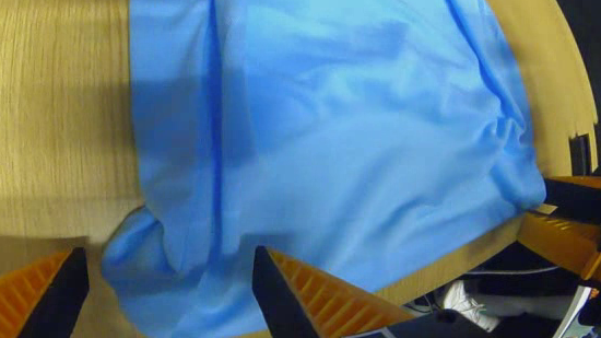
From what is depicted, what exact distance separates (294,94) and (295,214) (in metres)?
0.068

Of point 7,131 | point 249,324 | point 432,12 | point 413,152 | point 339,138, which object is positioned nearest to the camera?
point 7,131

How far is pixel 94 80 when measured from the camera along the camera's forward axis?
0.455 ft

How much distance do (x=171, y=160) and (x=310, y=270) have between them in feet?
0.269

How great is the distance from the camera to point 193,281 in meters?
0.147

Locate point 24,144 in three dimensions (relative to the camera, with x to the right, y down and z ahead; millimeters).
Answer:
(-123, -8, 122)

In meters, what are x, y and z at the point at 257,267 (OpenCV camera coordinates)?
(-0.016, 0.050, 0.151)

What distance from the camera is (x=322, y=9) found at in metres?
0.196

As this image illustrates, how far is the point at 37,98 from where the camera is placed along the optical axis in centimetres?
12.5

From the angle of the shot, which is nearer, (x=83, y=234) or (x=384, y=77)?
(x=83, y=234)

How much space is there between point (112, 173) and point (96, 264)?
50 millimetres

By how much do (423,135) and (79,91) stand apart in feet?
0.657

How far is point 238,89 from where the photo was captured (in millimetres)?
154

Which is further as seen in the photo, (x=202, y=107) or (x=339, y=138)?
(x=339, y=138)

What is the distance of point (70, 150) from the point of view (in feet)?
0.434

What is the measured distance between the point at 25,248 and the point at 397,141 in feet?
0.677

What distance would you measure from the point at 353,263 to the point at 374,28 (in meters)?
0.159

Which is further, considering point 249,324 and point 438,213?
point 438,213

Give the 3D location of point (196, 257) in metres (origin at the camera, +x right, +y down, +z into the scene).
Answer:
(-0.043, 0.046, 0.147)

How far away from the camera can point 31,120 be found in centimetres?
12.4

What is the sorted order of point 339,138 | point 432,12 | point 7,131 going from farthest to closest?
point 432,12
point 339,138
point 7,131

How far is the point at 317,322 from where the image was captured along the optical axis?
0.104 metres

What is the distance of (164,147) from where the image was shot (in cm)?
14.8
